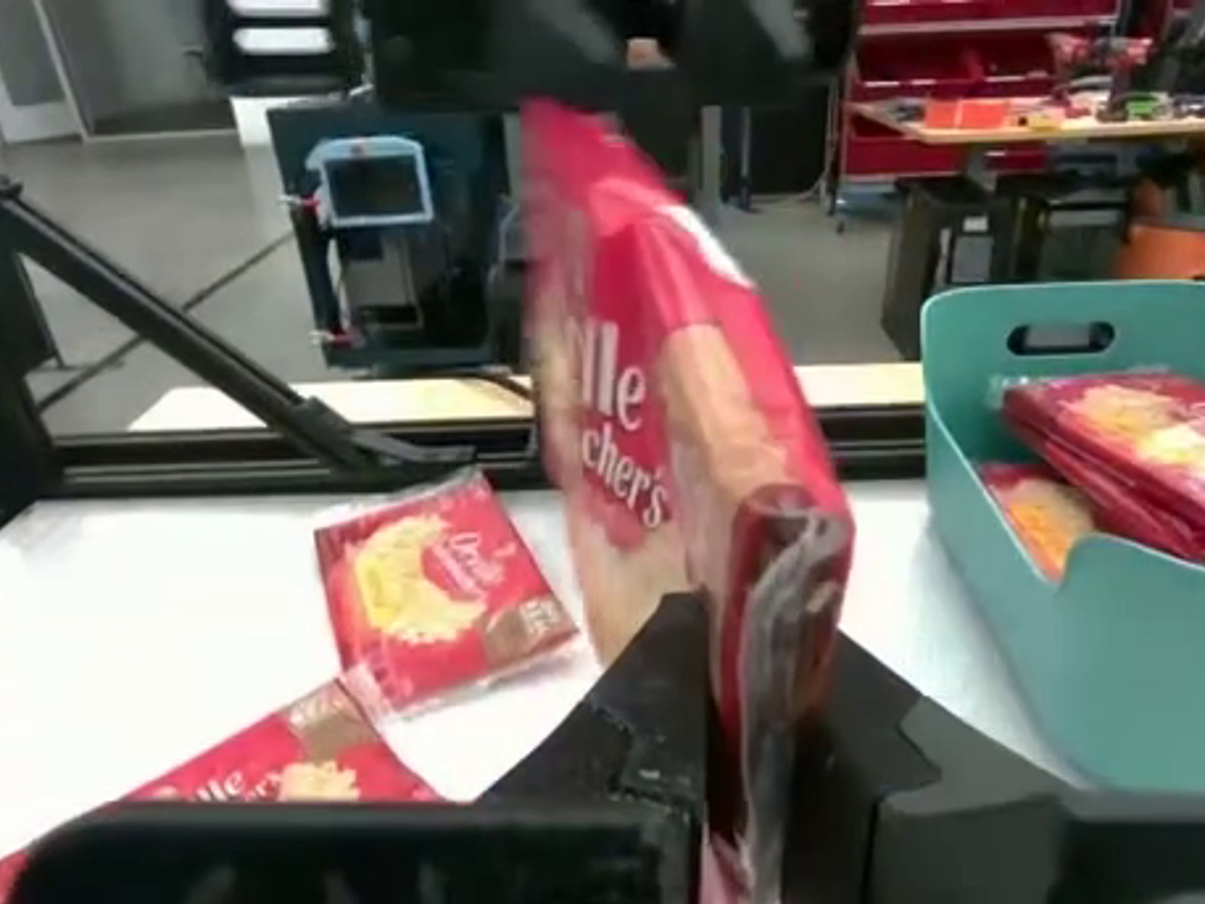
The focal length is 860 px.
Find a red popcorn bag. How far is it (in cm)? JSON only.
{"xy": [446, 610], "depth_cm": 41.0}
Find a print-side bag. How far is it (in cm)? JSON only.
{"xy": [686, 459], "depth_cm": 9.3}
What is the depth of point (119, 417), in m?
2.65
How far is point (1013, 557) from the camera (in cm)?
33.6
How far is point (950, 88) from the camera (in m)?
3.27
